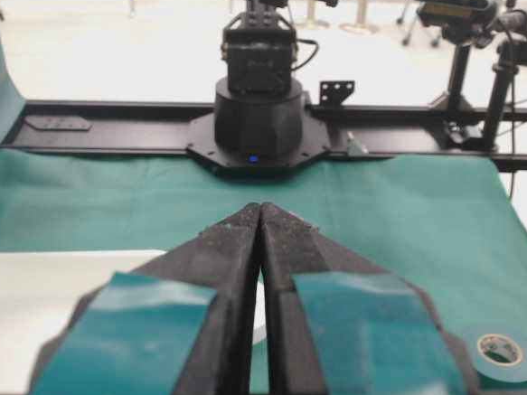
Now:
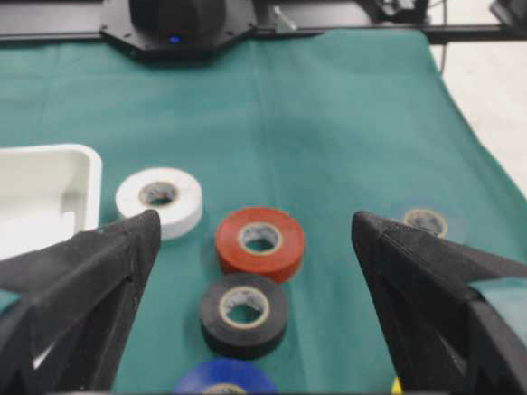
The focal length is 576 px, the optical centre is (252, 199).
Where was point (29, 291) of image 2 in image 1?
on the gripper
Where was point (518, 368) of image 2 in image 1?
on the gripper
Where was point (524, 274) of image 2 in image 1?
on the gripper
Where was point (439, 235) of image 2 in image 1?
[513, 361]
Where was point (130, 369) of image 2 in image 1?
out of view
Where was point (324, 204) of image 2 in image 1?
hidden
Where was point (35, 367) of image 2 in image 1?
on the gripper
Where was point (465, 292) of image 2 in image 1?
on the gripper
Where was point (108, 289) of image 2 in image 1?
on the gripper
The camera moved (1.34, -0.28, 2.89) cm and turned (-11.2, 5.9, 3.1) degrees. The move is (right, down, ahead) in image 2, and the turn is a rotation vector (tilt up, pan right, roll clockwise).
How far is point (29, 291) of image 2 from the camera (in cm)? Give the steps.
In image 1: it moves with the camera, so can't triangulate
Estimated depth ≈ 9.8 cm
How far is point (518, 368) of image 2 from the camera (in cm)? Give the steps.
In image 1: it moves with the camera, so can't triangulate
Estimated depth ≈ 8.3 cm
